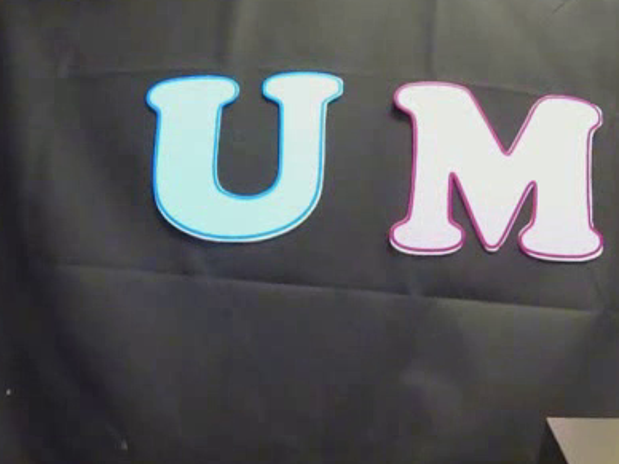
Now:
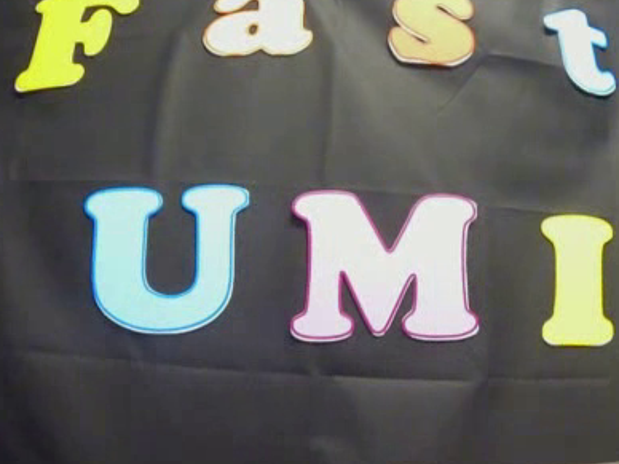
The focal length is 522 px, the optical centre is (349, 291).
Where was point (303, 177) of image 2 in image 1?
[407, 68]
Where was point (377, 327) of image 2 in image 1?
[490, 241]
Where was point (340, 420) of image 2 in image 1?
[441, 350]
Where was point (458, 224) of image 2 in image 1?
[582, 129]
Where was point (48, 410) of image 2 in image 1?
[94, 336]
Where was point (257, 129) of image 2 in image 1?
[350, 17]
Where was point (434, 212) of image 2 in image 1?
[555, 115]
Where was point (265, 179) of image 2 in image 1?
[361, 68]
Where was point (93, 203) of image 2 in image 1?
[157, 93]
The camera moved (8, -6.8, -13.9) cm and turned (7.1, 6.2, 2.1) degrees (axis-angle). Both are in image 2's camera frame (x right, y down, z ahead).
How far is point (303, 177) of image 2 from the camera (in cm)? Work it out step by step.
Same point in image 1: (407, 68)
Lens distortion: too large to triangulate
Depth ≈ 96.0 cm
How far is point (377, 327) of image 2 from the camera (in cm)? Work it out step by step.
Same point in image 1: (490, 241)
Lens distortion: too large to triangulate
Depth ≈ 95.2 cm
